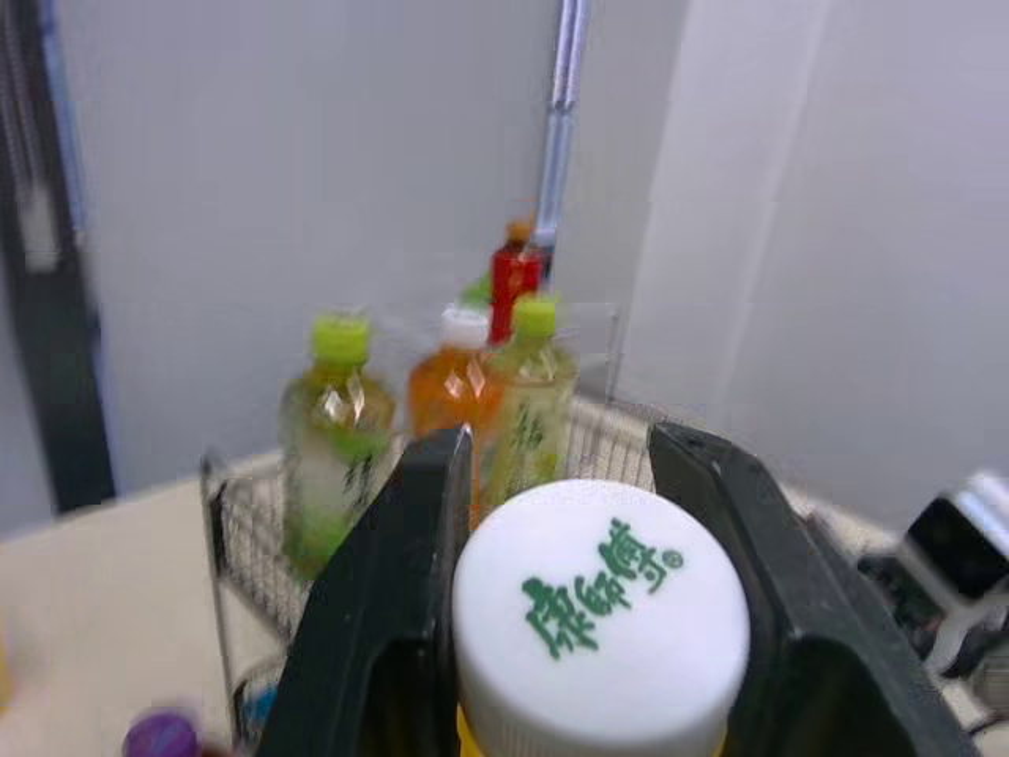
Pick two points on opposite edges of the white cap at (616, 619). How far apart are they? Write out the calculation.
Real size ≈ 3.0 cm
Edge pixels: (453, 619), (748, 619)
Apparent size = 748 - 453 = 295 px
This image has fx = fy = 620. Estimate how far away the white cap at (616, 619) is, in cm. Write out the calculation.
Distance = focal length · real size / apparent size = 620 · 3.0 / 295 = 6.3 cm
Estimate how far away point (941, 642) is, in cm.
34.0
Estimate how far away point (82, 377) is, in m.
0.72
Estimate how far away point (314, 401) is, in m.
0.34
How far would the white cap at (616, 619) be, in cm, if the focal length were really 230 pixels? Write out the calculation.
Distance = focal length · real size / apparent size = 230 · 3.0 / 295 = 2.3 cm
